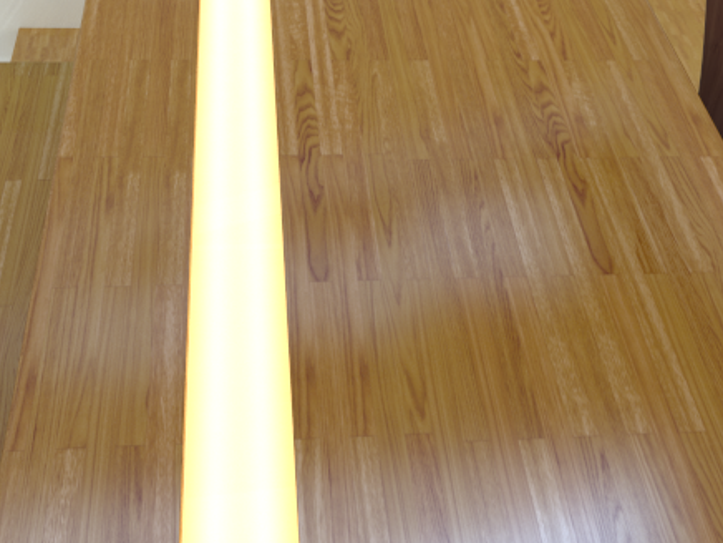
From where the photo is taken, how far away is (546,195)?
5.29 feet

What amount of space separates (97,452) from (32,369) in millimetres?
134

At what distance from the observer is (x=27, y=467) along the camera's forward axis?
123 cm

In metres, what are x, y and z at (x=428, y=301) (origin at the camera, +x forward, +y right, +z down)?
(1.44, 0.07, 0.03)

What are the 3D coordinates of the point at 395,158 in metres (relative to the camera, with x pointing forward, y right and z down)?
(1.67, 0.04, -0.13)

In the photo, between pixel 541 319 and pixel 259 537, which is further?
pixel 541 319

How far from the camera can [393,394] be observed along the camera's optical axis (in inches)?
51.7

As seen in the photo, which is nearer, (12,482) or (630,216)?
(12,482)

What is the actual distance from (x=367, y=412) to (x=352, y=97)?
604 mm

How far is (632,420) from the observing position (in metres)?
1.28

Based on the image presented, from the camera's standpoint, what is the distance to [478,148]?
170 cm

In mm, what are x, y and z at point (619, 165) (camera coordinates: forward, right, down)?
(1671, 293, -121)

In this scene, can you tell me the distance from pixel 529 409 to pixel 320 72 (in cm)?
69

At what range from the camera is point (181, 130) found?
1717mm

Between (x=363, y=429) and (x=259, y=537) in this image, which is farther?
(x=363, y=429)

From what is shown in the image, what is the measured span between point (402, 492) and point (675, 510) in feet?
0.74

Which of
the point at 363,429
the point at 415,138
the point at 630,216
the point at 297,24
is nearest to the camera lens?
the point at 363,429

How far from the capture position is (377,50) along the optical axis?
75.0 inches

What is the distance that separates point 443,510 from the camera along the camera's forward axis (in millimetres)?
1185

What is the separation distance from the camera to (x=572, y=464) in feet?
4.05

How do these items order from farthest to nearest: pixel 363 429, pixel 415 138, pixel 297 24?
pixel 297 24
pixel 415 138
pixel 363 429

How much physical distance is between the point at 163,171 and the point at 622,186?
50 centimetres

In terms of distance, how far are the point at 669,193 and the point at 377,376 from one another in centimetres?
47
